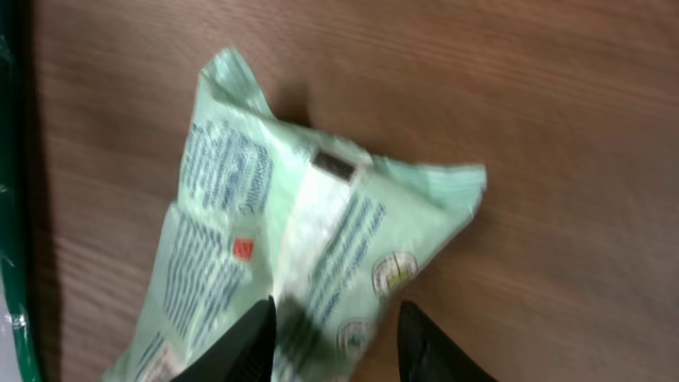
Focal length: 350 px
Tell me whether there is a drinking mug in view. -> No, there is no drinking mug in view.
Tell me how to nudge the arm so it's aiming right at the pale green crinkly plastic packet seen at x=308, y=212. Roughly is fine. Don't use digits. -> left by one centimetre, up by three centimetres
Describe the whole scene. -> A crumpled pale green packet with small printed text and a little red square lies on a brown wood-grain surface. Two dark gripper fingers reach in from the bottom edge, close to the packet. Part of a shiny dark green object shows along the left edge.
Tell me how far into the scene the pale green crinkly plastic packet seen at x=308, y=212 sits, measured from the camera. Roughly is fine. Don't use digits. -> nine centimetres
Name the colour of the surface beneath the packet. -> The surface is brown.
